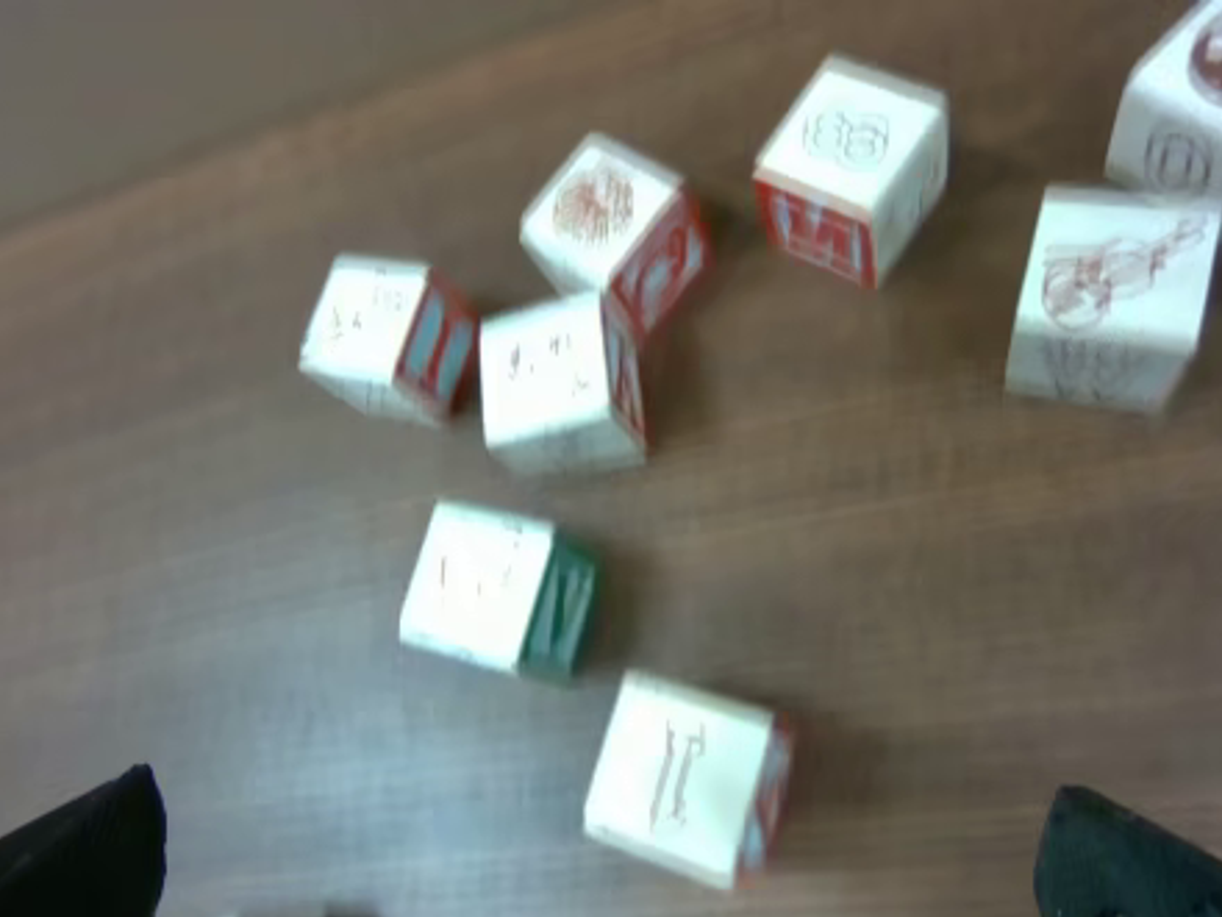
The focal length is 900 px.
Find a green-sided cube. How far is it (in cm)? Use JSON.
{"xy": [495, 590], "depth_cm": 19.0}
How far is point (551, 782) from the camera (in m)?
0.205
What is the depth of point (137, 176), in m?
0.322
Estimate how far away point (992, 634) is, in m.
0.183
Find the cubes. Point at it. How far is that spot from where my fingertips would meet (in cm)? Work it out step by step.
Where the fingertips would meet: at (600, 829), depth ≈ 9.5 cm
Cubes: at (681, 779), depth ≈ 16.6 cm
Ahead = object depth − fingertip depth = 16.6 − 9.5 = 7.1 cm
Right of the fingertips ≈ 1.5 cm
Down from the fingertips ≈ 1.7 cm
Straight-line distance = √(ahead² + right² + down²) = √(7.1² + 1.5² + 1.7²) = 7.5 cm
